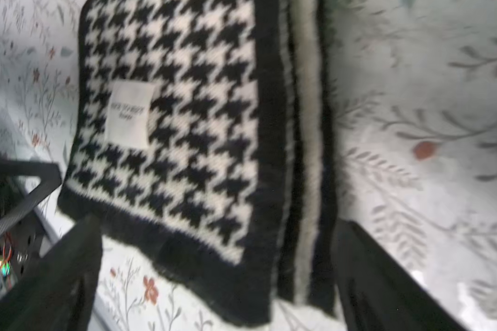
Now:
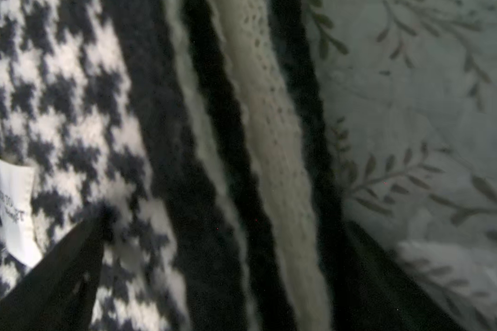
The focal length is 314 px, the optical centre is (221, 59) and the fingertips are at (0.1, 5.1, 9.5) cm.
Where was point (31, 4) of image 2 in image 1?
out of view
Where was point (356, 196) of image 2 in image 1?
[337, 121]
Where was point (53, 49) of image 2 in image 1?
[206, 13]
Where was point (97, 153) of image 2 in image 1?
[214, 67]
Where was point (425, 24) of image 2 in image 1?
[377, 35]
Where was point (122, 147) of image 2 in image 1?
[235, 59]
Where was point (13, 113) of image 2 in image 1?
[154, 50]
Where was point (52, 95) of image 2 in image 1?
[194, 37]
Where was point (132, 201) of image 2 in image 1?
[230, 91]
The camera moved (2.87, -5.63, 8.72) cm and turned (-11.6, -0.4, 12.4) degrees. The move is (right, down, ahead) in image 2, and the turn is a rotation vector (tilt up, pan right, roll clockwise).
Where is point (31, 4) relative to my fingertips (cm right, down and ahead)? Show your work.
Match in image 1: out of view, so can't triangulate
Depth by eye ~ 9.1 cm
Right of the camera = (x - centre x) * depth / focal length = (31 - 221) * 9.1 / 314 = -5.5 cm
Down from the camera = (y - centre y) * depth / focal length = (4 - 59) * 9.1 / 314 = -1.6 cm
Offset = (right, down, depth) - fingertips = (-5.5, -1.6, 9.1) - (0.1, 5.1, 9.5) = (-5.6, -6.7, -0.4) cm
Would closing now pinch that exact spot? no
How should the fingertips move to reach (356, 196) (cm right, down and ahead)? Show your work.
Match in image 1: (337, 121)
Lens distortion: small
Without the rotation = (337, 121) rotated by (11.6, 0.4, -12.4) degrees = (342, 31)
Parallax in y = 31 - 196 = -165 px
Pixels from centre = 31 - 59 = -28 px
Depth = (focal length * move down - pixels from centre * move ahead) / parallax = (314 * (-5.63) - (-28) * 8.72) / (-165) = (-1767.82 - (-244.16)) / (-165) = -1523.66 / (-165) = 9.2 cm
Right of the camera ~ 4.0 cm
Down from the camera ~ 3.8 cm
Offset = (right, down, depth) - fingertips = (4.0, 3.8, 9.2) - (0.1, 5.1, 9.5) = (3.9, -1.3, -0.3) cm
Would closing now pinch that exact spot? maybe
